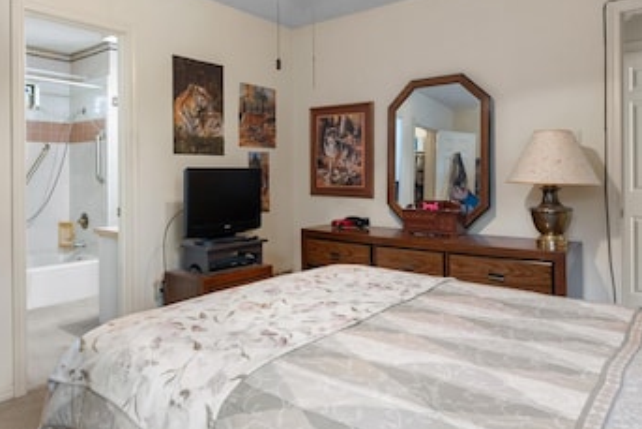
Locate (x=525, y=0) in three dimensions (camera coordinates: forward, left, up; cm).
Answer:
(319, -129, 139)

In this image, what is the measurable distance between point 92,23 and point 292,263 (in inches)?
102

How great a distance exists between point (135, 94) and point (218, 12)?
41.1 inches

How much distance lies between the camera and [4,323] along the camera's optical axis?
2.44 metres

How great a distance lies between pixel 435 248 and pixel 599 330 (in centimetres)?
159

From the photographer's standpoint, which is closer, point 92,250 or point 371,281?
point 371,281

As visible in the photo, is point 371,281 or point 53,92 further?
point 53,92

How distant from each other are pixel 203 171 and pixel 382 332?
2.17 m

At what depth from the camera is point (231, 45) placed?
3698mm

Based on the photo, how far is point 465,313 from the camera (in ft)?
5.59

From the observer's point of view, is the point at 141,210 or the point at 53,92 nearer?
the point at 141,210

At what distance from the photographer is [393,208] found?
12.4 feet

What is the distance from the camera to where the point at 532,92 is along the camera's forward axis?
10.6ft

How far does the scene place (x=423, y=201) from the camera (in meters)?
3.62

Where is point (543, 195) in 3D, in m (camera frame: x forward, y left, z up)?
(3.09, -1.31, 0.13)

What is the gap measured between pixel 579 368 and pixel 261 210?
2.83 m

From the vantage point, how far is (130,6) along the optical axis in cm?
291

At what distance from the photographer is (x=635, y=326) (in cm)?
163

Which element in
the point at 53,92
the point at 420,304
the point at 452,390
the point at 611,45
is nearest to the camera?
the point at 452,390

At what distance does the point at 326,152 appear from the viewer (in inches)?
162

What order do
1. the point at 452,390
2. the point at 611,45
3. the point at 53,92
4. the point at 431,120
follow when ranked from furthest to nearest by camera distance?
the point at 53,92
the point at 431,120
the point at 611,45
the point at 452,390

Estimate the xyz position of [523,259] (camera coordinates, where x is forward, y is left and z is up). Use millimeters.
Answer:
(2883, -1094, -227)

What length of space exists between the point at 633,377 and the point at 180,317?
1.19m
